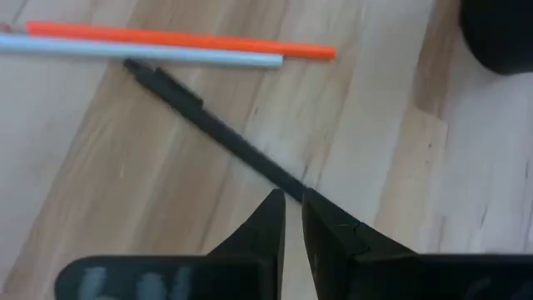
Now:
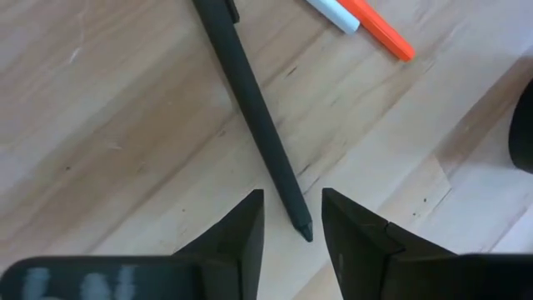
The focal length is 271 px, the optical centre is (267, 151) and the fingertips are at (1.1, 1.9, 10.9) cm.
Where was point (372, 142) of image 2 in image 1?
[349, 124]
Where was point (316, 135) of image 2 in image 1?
[300, 142]
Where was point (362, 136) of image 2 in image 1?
[337, 123]
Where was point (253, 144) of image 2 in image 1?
[255, 172]
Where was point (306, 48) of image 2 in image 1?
[258, 91]
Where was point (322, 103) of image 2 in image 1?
[291, 118]
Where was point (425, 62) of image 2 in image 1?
[354, 48]
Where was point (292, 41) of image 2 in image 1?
[245, 92]
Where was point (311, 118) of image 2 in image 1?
[288, 133]
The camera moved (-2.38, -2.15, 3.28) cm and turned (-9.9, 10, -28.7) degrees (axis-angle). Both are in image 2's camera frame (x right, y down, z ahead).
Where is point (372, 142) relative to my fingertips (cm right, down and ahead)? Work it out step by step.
Same point in image 1: (349, 124)
Lens distortion: small
Corrected for the turn = (349, 124) rotated by (9.9, -10, 28.7) degrees = (316, 110)
Shift in x = 316 − 372 = -56 px
Pixels from centre = 316 − 267 = 49 px
Depth = (focal length × move right − pixels from centre × move ahead) ÷ shift = (271 × (-2.38) − 49 × 3.28) ÷ (-56) = (-644.98 − 160.72) ÷ (-56) = -805.7 ÷ (-56) = 14.4 cm
Right of the camera = (x − centre x) × depth ÷ focal length = (372 − 267) × 14.4 ÷ 271 = 5.6 cm
Down from the camera = (y − centre y) × depth ÷ focal length = (142 − 151) × 14.4 ÷ 271 = -0.5 cm
From the fingertips = (right, down, depth) − fingertips = (5.6, -0.5, 14.4) − (1.1, 1.9, 10.9) = (4.5, -2.4, 3.5) cm
Between the fingers? no
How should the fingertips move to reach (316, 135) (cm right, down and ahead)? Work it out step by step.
Same point in image 1: (300, 142)
Lens distortion: small
Corrected for the turn = (300, 142) rotated by (9.9, -10, 28.7) degrees = (266, 102)
Shift in x = 266 − 316 = -50 px
Pixels from centre = 266 − 267 = -1 px
Depth = (focal length × move right − pixels from centre × move ahead) ÷ shift = (271 × (-2.38) − (-1) × 3.28) ÷ (-50) = (-644.98 − (-3.28)) ÷ (-50) = -641.7 ÷ (-50) = 12.8 cm
Right of the camera = (x − centre x) × depth ÷ focal length = (316 − 267) × 12.8 ÷ 271 = 2.3 cm
Down from the camera = (y − centre y) × depth ÷ focal length = (135 − 151) × 12.8 ÷ 271 = -0.8 cm
From the fingertips = (right, down, depth) − fingertips = (2.3, -0.8, 12.8) − (1.1, 1.9, 10.9) = (1.2, -2.7, 1.9) cm
Between the fingers? no
